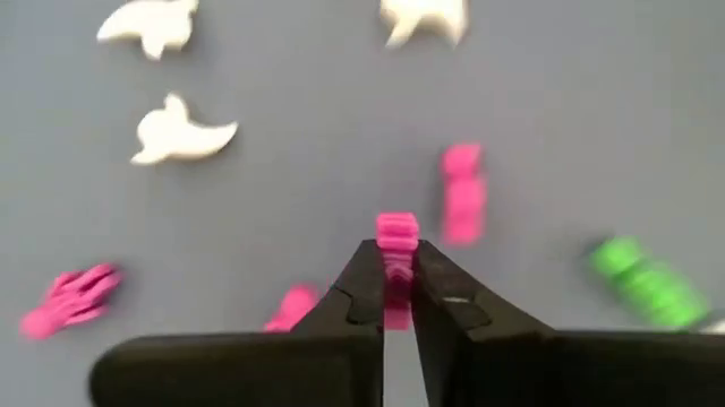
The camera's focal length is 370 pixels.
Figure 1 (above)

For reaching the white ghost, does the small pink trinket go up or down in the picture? Up
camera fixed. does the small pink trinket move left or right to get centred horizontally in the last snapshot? Right
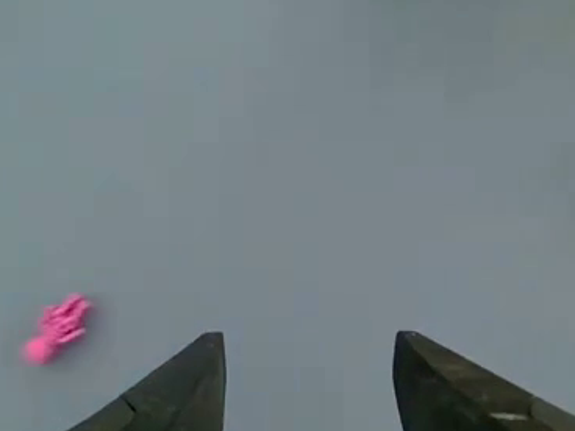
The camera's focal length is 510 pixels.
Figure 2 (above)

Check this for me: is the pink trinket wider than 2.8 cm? No
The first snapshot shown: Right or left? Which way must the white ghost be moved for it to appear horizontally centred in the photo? Right
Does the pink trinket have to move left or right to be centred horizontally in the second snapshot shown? Right
